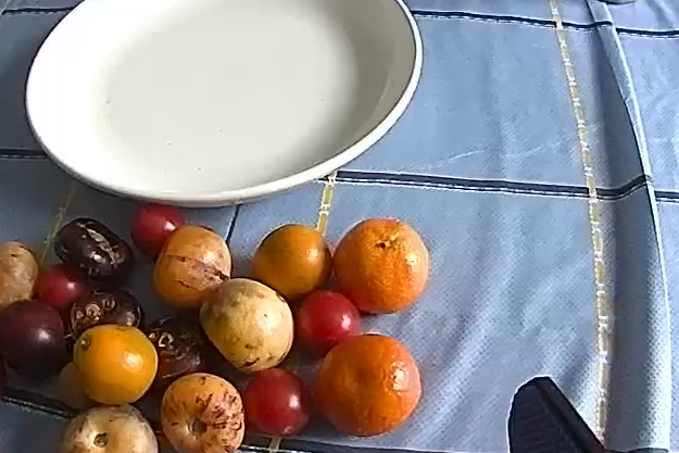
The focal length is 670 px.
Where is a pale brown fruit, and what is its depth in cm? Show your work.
Position in the image: (200, 406)
Edge pixels: (161, 417), (243, 417)
Size in pixels = 243 - 161 = 82 px
True size ~ 3.6 cm
Depth = focal length * true size / size in pixels = 670 * 3.6 / 82 = 29.4 cm
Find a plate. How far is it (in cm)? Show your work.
Position in the image: (225, 73)
Edge pixels: (26, 103), (420, 49)
Size in pixels = sqrt((420 - 26)**2 + (103 - 49)**2) = 398 px
True size ~ 25.4 cm
Depth = focal length * true size / size in pixels = 670 * 25.4 / 398 = 42.8 cm
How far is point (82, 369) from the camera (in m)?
0.278
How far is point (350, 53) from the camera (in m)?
0.446
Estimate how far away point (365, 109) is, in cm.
40.1
